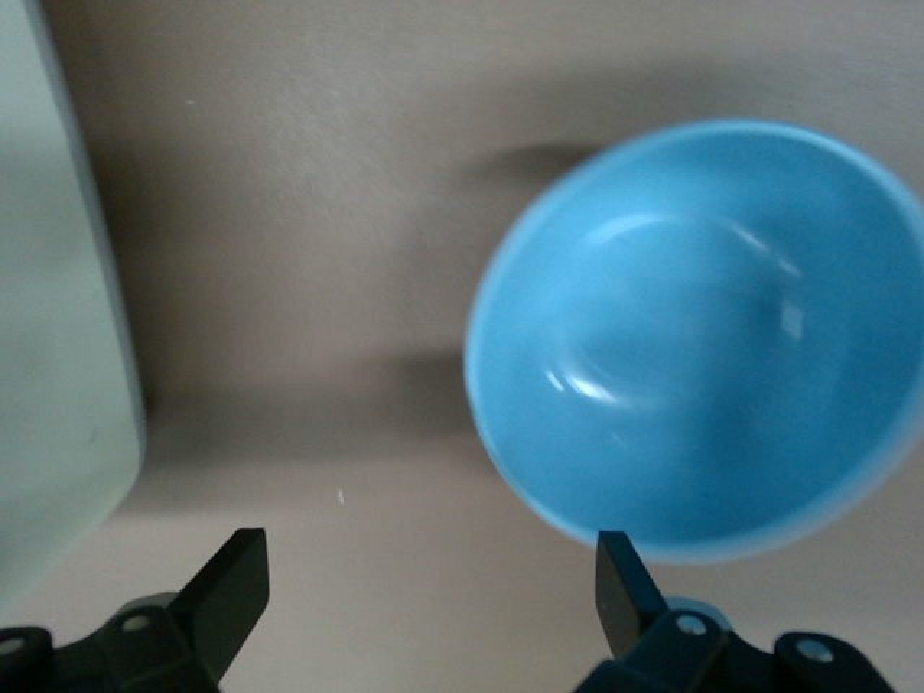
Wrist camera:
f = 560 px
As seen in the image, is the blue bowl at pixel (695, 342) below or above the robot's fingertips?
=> In the image, the blue bowl at pixel (695, 342) is above the robot's fingertips.
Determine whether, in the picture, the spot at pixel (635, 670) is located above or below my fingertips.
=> In the picture, the spot at pixel (635, 670) is below the fingertips.
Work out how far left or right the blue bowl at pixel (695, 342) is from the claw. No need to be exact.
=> 10 cm right, more or less.
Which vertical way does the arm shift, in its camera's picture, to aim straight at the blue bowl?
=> It has to go up to point at the blue bowl.
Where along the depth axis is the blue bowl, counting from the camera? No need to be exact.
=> About 21 cm.
